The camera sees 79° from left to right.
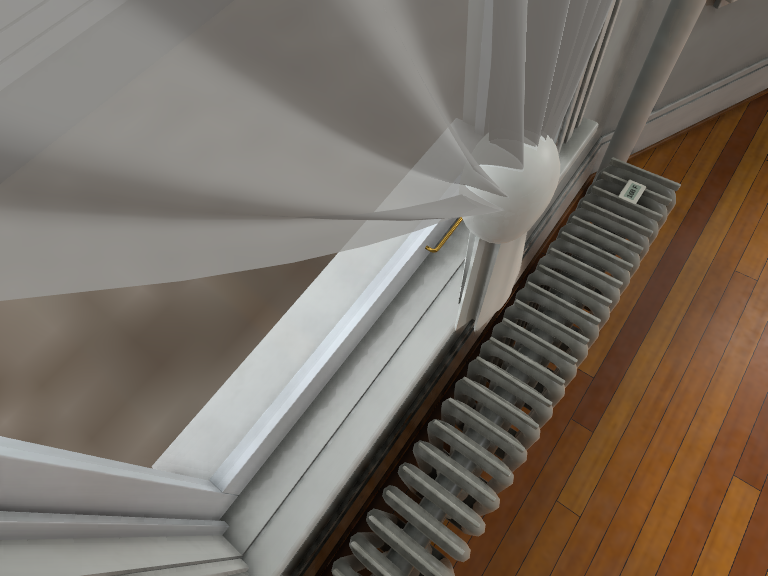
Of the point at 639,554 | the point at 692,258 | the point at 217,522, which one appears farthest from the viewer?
the point at 692,258

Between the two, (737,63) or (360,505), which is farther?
(737,63)

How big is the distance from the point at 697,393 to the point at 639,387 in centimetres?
15.2

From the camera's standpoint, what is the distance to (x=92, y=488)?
0.44 m

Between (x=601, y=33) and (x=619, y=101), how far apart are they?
0.74 metres

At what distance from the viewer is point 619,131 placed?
53.78 inches

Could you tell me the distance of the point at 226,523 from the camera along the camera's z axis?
0.72m

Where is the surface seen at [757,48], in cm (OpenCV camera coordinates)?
(124.0, -79.5, 153.7)

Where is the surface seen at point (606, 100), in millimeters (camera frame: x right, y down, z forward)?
(621, -523, 1291)

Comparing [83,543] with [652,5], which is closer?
[83,543]

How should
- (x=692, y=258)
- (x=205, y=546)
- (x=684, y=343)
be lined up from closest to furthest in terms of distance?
(x=205, y=546)
(x=684, y=343)
(x=692, y=258)

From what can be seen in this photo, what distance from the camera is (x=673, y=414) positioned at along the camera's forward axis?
128.4 centimetres

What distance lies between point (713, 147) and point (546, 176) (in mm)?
1703

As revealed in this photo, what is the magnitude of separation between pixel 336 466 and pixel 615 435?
2.946 feet

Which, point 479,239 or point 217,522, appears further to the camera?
point 217,522

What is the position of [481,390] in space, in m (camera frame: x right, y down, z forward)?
(0.185, 0.194, 0.877)

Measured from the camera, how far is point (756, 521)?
1.15 meters

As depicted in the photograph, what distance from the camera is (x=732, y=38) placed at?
142.3 cm

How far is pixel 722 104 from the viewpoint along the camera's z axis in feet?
5.59

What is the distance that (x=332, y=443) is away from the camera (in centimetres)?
76.3

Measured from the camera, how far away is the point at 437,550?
1.11 m

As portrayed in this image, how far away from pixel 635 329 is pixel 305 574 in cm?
114.0

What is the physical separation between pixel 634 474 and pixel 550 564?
0.32 metres
